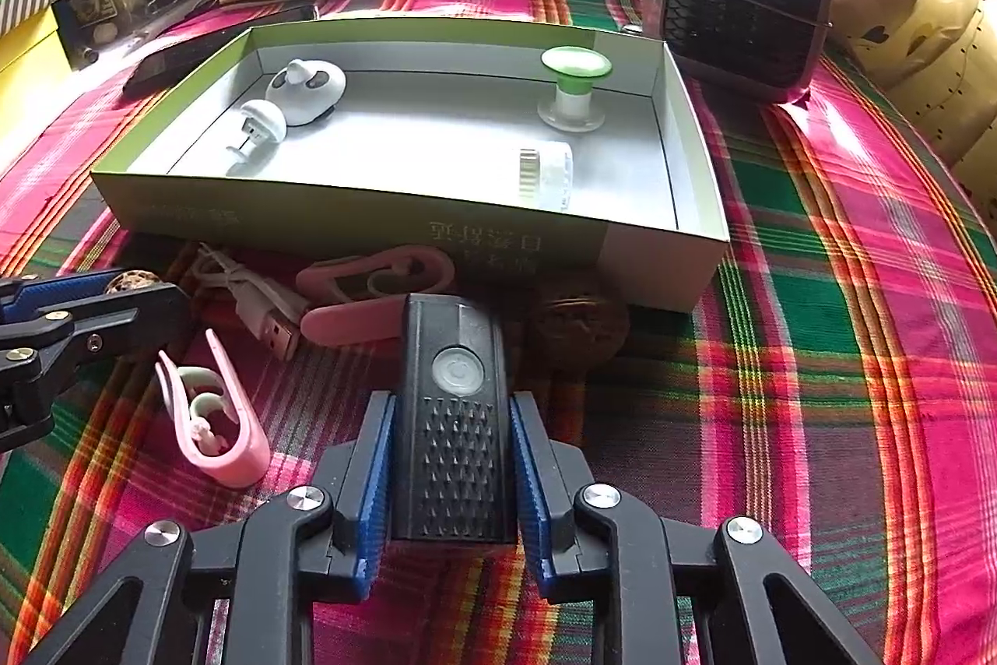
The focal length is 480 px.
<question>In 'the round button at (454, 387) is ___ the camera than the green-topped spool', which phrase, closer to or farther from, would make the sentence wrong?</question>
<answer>farther from</answer>
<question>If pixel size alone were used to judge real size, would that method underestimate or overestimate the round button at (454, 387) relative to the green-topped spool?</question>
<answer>overestimate</answer>
